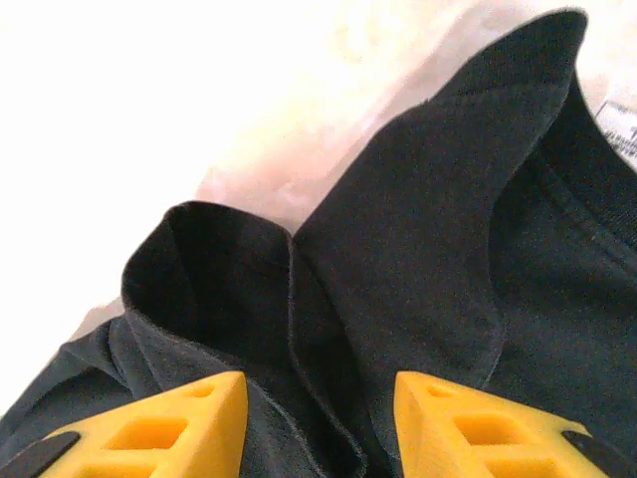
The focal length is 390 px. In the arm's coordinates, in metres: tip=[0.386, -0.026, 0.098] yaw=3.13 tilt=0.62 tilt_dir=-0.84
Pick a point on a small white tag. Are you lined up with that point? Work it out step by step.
Small white tag: pixel (615, 119)
Spot straight below the gripper: (404, 321)
Gap right in the image ≈ 0.077 m
Gap up in the image ≈ 0.080 m
Image right, in the arm's axes = (cos(yaw), sin(yaw)) = (cos(3.13), sin(3.13)) = (-1.000, 0.012)
Image up, in the arm's axes = (-sin(yaw), cos(yaw)) = (-0.012, -1.000)
Move = gap right × image right + gap up × image up = 0.077 × (-1.000, 0.012) + 0.080 × (-0.012, -1.000) = (-0.078, -0.079) m
Target = tip + move = (0.386, -0.026) + (-0.078, -0.079) = (0.308, -0.105) m
Distance to move = √((-0.078)² + (-0.079)²) = 0.111 m
Lined up (within 0.02 m)? 0.111 ≥ 0.02, so no
